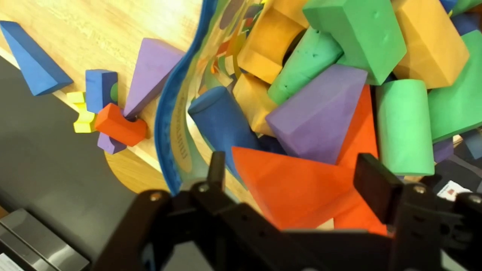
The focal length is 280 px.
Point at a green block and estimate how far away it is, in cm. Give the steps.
Location: (402, 101)
Opposite edges: (399, 80), (408, 175)
Size in pixels = sqrt((408 - 399)^2 + (175 - 80)^2) = 95 px
True size: about 7.4 cm
Depth = focal length * true size / size in pixels = 280 * 7.4 / 95 = 21.8 cm
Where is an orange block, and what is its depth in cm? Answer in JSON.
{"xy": [126, 131], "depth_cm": 46.7}
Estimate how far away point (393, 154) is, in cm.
21.6
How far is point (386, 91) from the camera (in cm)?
22.2
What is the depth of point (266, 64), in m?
0.254
